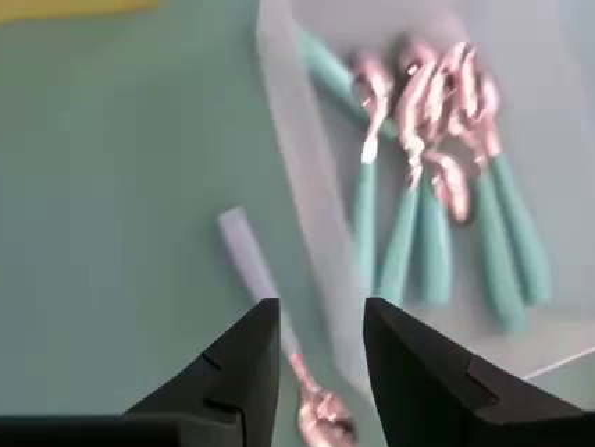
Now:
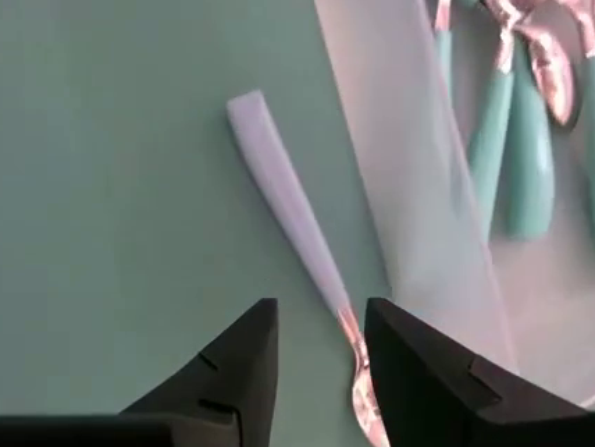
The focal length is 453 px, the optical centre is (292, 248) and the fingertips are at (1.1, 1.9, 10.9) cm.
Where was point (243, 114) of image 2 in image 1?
[228, 221]
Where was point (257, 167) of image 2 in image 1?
[234, 255]
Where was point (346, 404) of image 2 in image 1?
[297, 427]
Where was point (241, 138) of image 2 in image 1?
[225, 237]
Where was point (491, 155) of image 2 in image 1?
[403, 242]
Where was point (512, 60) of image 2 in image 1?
[419, 177]
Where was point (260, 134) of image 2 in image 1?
[239, 234]
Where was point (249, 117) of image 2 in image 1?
[232, 223]
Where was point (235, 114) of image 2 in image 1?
[222, 222]
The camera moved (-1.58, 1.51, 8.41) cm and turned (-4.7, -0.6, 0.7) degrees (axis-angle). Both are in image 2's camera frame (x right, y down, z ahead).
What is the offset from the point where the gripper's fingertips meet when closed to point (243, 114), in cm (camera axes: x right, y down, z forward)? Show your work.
Match in image 1: (228, 221)
Lens distortion: small
Without the rotation = (228, 221) rotated by (4.7, 0.6, -0.7) degrees = (232, 184)
Parallax in y = 184 − 114 = 70 px
Pixels from centre = 184 − 248 = -64 px
Depth = (focal length × move down − pixels from centre × move ahead) ÷ parallax = (453 × 1.51 − (-64) × 8.41) ÷ 70 = (684.03 − (-538.24)) ÷ 70 = 1222.27 ÷ 70 = 17.5 cm
Right of the camera = (x − centre x) × depth ÷ focal length = (243 − 292) × 17.5 ÷ 453 = -1.9 cm
Down from the camera = (y − centre y) × depth ÷ focal length = (114 − 248) × 17.5 ÷ 453 = -5.2 cm
Offset = (right, down, depth) − fingertips = (-1.9, -5.2, 17.5) − (1.1, 1.9, 10.9) = (-3.0, -7.1, 6.6) cm
Between the fingers? no
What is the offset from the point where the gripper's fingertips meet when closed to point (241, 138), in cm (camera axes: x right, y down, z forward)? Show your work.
Match in image 1: (225, 237)
Lens distortion: small
Without the rotation = (225, 237) rotated by (4.7, 0.6, -0.7) degrees = (229, 201)
Parallax in y = 201 − 138 = 63 px
Pixels from centre = 201 − 248 = -47 px
Depth = (focal length × move down − pixels from centre × move ahead) ÷ parallax = (453 × 1.51 − (-47) × 8.41) ÷ 63 = (684.03 − (-395.27)) ÷ 63 = 1079.3 ÷ 63 = 17.1 cm
Right of the camera = (x − centre x) × depth ÷ focal length = (241 − 292) × 17.1 ÷ 453 = -1.9 cm
Down from the camera = (y − centre y) × depth ÷ focal length = (138 − 248) × 17.1 ÷ 453 = -4.2 cm
Offset = (right, down, depth) − fingertips = (-1.9, -4.2, 17.1) − (1.1, 1.9, 10.9) = (-3.0, -6.1, 6.2) cm
Between the fingers? no
